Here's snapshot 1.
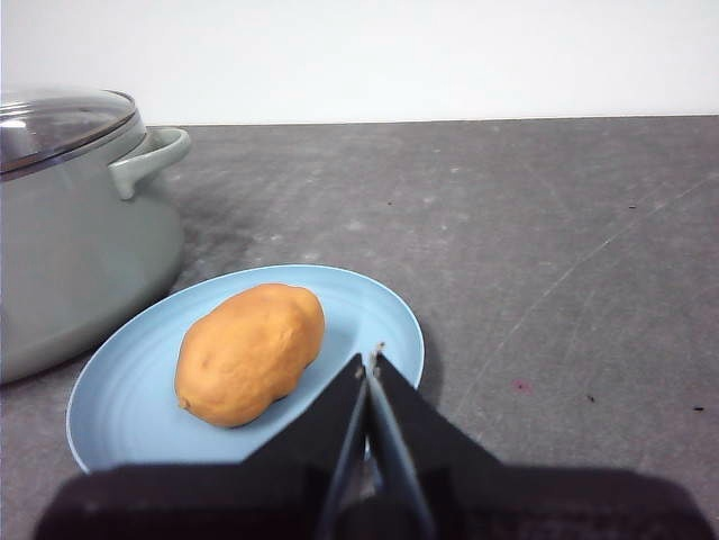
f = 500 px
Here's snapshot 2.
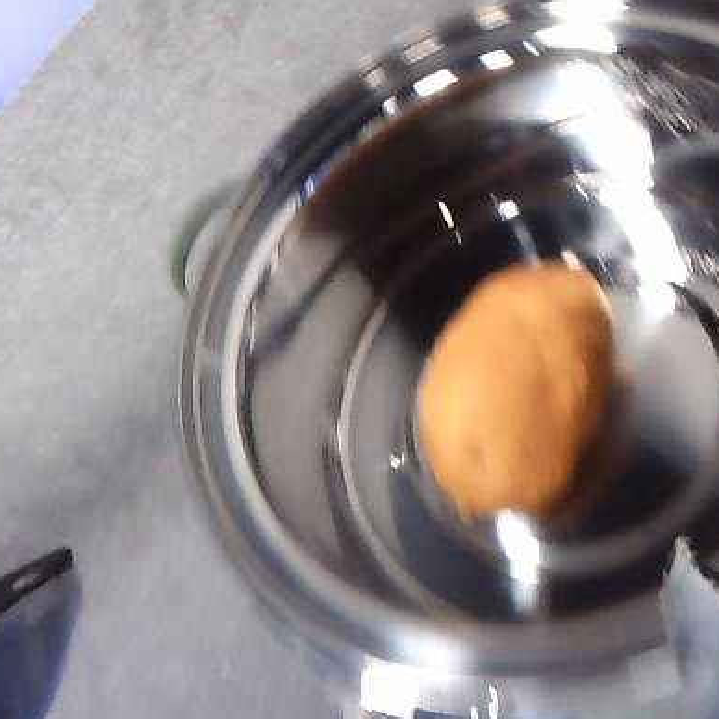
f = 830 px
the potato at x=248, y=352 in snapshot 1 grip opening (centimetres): 6.2
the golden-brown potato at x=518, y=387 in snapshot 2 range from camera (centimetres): 27.7
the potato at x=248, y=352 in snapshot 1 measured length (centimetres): 9.4
